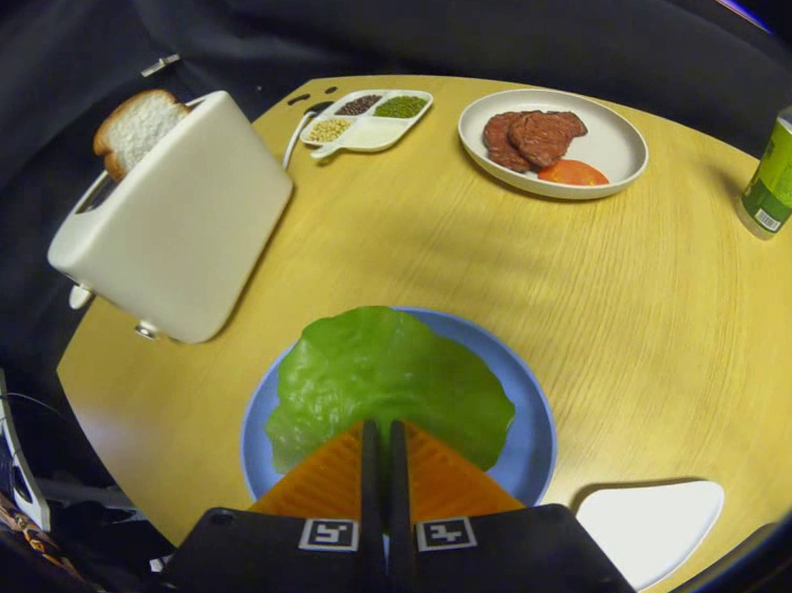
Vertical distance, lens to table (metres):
0.231
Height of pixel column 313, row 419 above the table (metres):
0.082
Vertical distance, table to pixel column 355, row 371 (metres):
0.084
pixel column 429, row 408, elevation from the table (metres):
0.079
